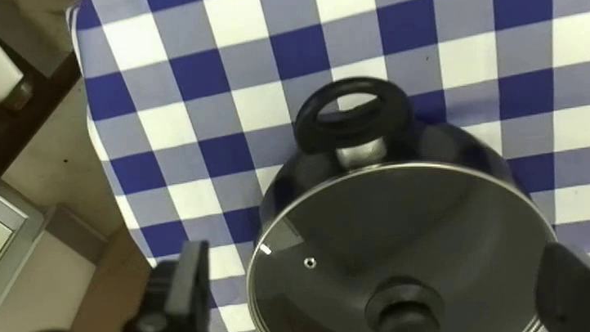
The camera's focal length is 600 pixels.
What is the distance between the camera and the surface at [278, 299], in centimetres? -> 53.8 cm
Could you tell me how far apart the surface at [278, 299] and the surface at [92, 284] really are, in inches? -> 36.7 in
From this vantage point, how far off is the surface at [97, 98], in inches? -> 20.8 in
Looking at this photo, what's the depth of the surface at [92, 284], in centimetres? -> 134.0 cm
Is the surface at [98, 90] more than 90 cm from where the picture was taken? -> no
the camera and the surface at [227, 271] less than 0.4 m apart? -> no
